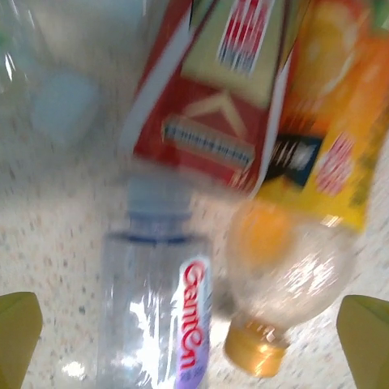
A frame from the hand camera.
Input: Tell me the sideways offset of the orange bottle at <313, 186> relative to the end effector. In centimetres, please. Return JSON. Use signs: + is right.
Output: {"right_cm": 5.4}
Input: How much reach is still needed along the approach axis to get level with the orange bottle at <313, 186>? In centimetres, please. Return JSON.
Output: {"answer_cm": 5.6}
Input: How far do you have to raise or lower the gripper, in its own frame, to point straight at the orange bottle at <313, 186>? In centimetres, please. Return JSON. Count down as positive.
Output: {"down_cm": -1.4}
